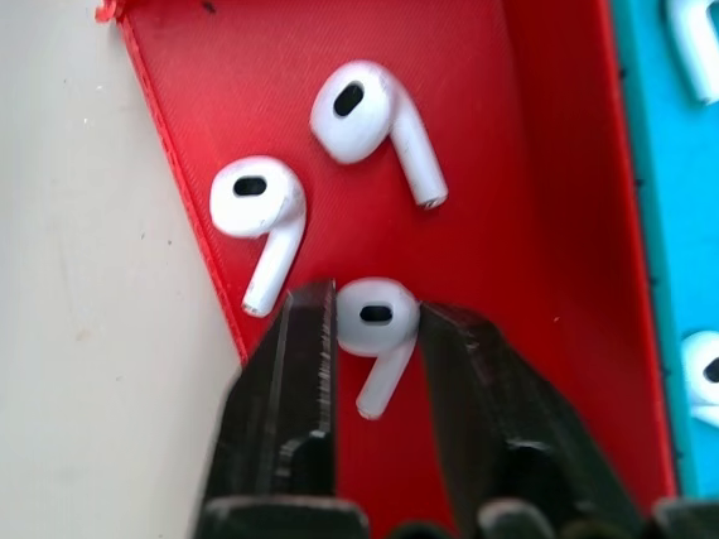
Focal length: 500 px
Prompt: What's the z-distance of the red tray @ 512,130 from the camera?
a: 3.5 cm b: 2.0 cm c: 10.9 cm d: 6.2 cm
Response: c

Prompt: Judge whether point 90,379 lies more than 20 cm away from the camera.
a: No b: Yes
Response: a

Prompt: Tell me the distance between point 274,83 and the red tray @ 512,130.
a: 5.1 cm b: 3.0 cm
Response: a

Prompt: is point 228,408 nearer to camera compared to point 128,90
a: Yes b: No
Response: a

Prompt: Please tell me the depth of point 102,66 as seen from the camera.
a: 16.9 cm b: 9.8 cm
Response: b

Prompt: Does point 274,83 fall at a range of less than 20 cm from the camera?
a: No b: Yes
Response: b

